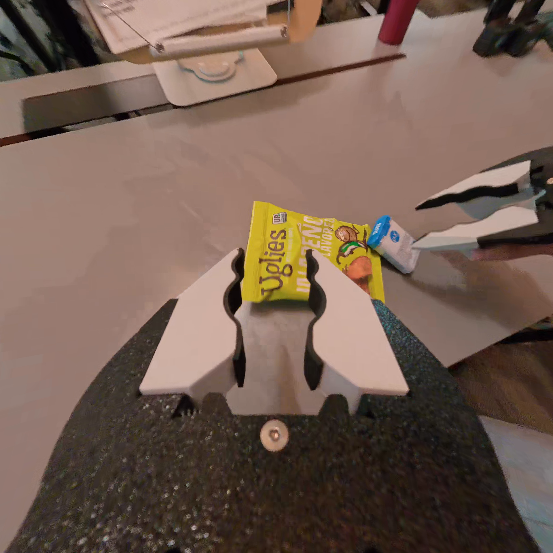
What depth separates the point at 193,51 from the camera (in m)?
0.350

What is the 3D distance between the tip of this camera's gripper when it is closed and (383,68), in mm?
620

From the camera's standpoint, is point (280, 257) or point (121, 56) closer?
point (280, 257)

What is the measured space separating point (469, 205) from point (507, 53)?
25.58 inches

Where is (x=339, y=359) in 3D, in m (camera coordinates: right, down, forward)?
(0.019, 0.025, 0.071)

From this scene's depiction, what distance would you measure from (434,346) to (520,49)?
0.790 metres

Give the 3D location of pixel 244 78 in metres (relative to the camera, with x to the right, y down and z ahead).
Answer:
(-0.065, -0.405, 0.475)

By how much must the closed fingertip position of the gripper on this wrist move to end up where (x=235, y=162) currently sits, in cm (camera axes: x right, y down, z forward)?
(-7.1, -18.2, 24.6)

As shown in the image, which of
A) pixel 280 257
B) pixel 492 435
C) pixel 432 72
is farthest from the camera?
pixel 432 72

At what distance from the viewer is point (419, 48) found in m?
0.548

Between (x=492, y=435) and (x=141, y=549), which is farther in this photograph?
(x=492, y=435)

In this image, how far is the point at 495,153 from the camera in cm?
43.1

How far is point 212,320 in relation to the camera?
3.31 inches

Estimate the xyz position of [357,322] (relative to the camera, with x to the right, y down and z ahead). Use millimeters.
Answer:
(29, 17, 84)

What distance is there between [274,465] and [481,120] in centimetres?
68.0

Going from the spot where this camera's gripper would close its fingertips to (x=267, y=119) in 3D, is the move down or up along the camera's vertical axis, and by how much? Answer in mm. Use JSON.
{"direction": "up", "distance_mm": 282}

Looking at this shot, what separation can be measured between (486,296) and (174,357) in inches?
16.34

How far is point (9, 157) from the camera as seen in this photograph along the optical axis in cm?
38.2

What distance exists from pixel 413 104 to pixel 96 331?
0.678m

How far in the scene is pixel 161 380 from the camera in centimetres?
6.5

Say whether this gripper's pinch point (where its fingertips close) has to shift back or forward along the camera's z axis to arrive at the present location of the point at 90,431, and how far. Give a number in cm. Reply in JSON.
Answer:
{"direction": "back", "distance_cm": 9.9}

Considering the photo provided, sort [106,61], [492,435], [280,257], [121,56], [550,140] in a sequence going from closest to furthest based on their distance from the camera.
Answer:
1. [280,257]
2. [121,56]
3. [492,435]
4. [550,140]
5. [106,61]

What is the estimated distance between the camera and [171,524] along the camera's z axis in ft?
0.128

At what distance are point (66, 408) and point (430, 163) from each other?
63.7 cm

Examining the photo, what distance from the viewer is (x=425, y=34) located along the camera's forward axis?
571 millimetres

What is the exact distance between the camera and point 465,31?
1.927 feet

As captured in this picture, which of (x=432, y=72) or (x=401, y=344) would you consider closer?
(x=401, y=344)
